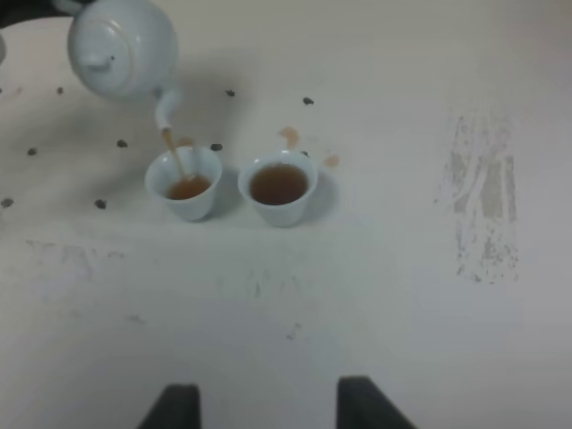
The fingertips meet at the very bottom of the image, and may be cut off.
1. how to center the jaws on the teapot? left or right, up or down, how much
7.4 centimeters left, then 4.7 centimeters up
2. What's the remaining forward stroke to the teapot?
about 30.4 centimeters
